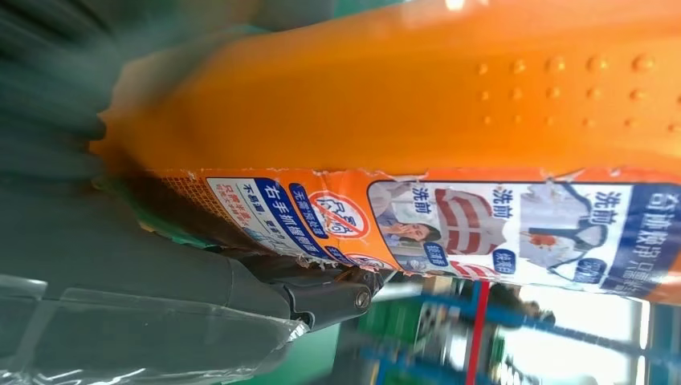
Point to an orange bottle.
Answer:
(450, 112)

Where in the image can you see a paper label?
(450, 233)

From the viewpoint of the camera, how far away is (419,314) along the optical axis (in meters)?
2.201
